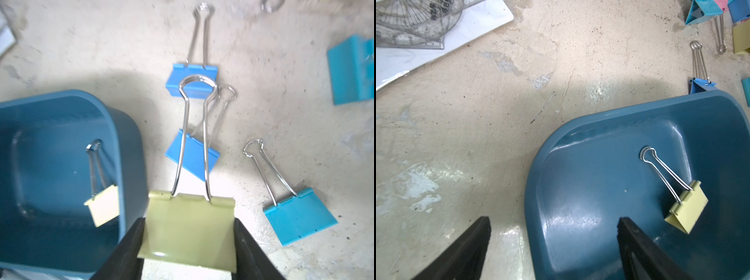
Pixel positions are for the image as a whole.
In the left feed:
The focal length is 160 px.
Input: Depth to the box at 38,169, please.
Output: 241 millimetres from the camera.
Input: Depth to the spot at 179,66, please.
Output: 177 millimetres from the camera.
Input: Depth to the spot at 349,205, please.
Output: 154 millimetres from the camera.
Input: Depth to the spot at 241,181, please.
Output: 177 millimetres from the camera.
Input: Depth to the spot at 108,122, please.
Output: 136 millimetres from the camera.
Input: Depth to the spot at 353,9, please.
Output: 148 millimetres from the camera.
